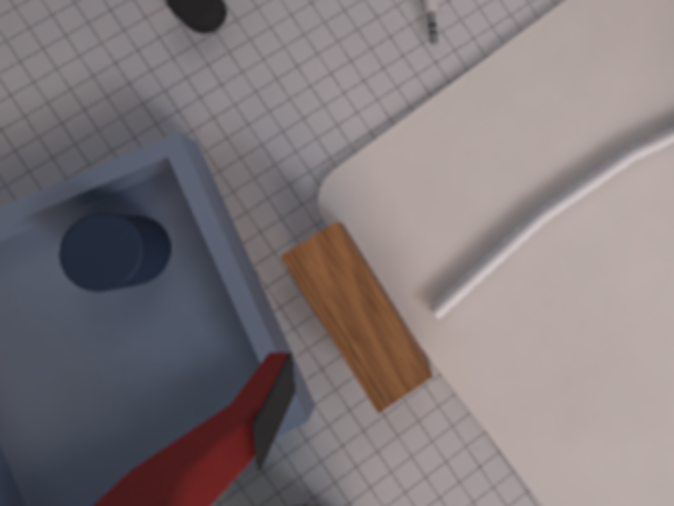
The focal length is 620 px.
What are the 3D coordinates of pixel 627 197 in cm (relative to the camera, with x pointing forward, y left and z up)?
(25.3, -12.9, 2.4)

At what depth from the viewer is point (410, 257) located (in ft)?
0.864

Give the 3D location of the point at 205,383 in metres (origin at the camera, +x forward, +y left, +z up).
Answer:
(0.273, 0.049, -0.051)

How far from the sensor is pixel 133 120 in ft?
0.904

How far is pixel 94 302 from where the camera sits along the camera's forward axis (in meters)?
0.276

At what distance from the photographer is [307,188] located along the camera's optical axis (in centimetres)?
26.9

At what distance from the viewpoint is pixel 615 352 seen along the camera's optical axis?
0.840 ft

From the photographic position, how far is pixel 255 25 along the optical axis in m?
0.270

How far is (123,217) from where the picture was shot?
243 mm

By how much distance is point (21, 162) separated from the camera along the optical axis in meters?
0.280
